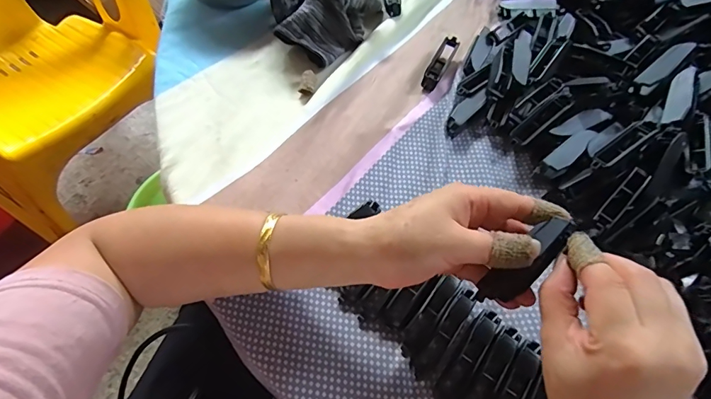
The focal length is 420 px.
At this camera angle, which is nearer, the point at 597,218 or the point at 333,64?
the point at 597,218

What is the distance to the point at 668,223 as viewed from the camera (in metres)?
0.35

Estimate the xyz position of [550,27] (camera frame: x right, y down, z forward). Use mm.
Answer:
(216, -190, 469)

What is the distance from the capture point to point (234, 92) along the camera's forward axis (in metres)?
0.45

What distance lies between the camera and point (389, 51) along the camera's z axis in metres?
0.48

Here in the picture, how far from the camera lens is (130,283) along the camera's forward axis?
0.30 metres

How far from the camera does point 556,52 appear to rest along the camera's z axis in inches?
17.07

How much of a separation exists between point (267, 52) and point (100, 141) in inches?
51.23

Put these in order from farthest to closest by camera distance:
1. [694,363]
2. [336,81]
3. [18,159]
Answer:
[18,159] > [336,81] > [694,363]

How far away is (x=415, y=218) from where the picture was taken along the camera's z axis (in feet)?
0.84

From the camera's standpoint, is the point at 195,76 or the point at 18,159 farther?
the point at 18,159

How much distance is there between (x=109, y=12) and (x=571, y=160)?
3.958 feet

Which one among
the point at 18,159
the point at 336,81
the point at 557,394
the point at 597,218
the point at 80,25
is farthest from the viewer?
the point at 80,25

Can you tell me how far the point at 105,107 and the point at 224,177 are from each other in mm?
776

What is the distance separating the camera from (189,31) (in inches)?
19.88

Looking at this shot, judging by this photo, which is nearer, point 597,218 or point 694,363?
point 694,363

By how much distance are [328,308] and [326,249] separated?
9.1 cm

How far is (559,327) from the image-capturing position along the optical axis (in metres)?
0.24

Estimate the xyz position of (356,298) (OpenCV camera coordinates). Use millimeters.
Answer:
(1, 77, 331)

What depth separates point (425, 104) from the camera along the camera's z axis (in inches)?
17.56

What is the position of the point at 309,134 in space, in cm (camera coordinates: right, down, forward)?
(-4.5, -6.4, 41.6)

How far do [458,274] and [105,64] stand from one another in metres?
1.14

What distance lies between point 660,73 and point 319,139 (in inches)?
13.20
